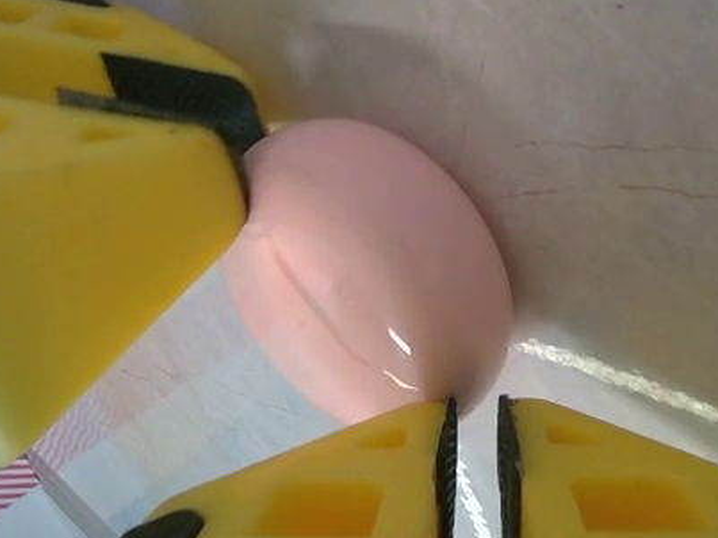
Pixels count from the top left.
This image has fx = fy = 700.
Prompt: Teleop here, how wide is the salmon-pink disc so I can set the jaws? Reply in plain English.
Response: Probably around 4.8 centimetres.

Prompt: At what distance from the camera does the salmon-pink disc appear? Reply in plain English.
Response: Somewhere near 9.0 centimetres.

